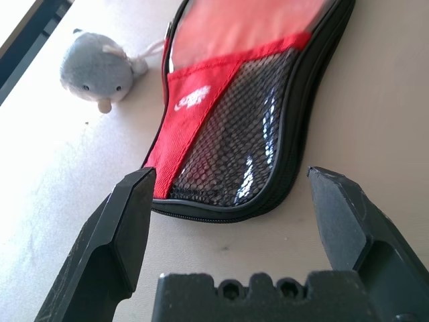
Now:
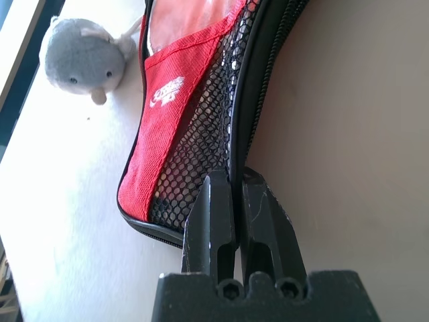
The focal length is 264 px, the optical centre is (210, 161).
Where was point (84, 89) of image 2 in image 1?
[93, 97]
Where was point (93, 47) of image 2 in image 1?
[111, 63]
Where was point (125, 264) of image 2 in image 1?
hidden
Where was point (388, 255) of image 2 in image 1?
hidden
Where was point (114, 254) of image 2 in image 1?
hidden
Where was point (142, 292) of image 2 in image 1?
hidden
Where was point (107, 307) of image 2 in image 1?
hidden
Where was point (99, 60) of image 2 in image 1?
[113, 75]
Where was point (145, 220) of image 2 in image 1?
moved
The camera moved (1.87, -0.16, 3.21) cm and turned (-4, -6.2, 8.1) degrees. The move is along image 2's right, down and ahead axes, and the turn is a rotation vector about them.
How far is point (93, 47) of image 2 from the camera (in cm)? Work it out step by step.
In image 1: (111, 63)
Lens distortion: small
Corrected for the turn = (111, 63) rotated by (4, 6.2, -8.1) degrees = (126, 59)
Disparity in x = 126 - 93 = 33 px
Pixels from centre = 126 - 210 = -84 px
Depth = (focal length × move right - pixels from centre × move ahead) / disparity = (264 × 1.87 - (-84) × 3.21) / 33 = (493.68 - (-269.64)) / 33 = 763.32 / 33 = 23.1 cm
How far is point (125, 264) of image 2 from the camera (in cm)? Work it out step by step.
In image 1: hidden, so can't triangulate
Depth by eye ≈ 20.5 cm
